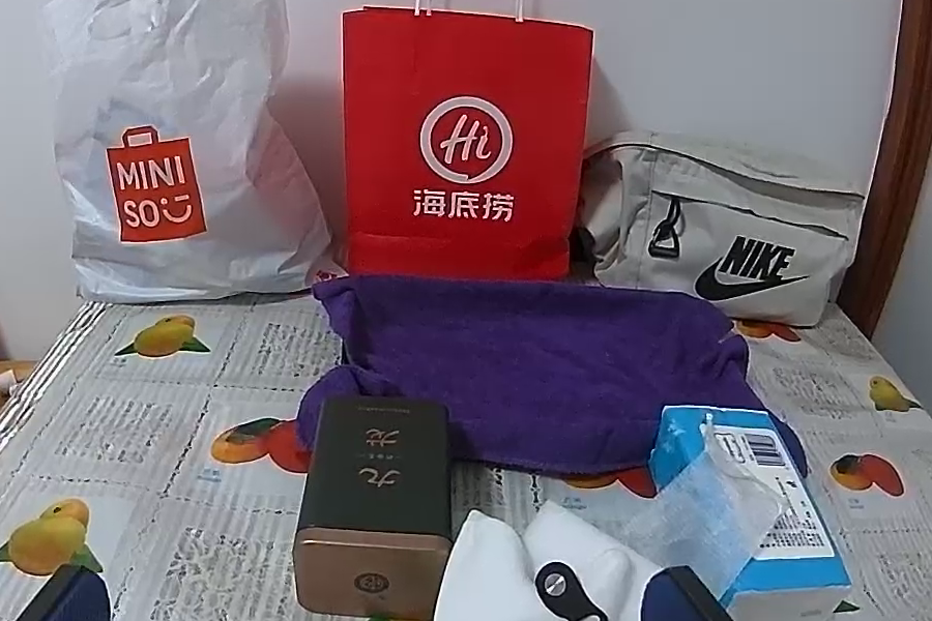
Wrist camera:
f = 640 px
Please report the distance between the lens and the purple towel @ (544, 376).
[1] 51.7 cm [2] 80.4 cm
[1] 51.7 cm
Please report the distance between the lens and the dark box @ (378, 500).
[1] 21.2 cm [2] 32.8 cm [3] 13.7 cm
[2] 32.8 cm
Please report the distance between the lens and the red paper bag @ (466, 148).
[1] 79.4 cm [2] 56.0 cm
[2] 56.0 cm
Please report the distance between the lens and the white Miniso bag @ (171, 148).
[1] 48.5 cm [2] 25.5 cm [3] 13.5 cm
[1] 48.5 cm
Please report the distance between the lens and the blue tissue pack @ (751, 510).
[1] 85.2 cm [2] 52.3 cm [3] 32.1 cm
[3] 32.1 cm
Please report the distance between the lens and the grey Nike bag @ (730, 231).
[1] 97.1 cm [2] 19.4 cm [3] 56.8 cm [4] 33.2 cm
[3] 56.8 cm
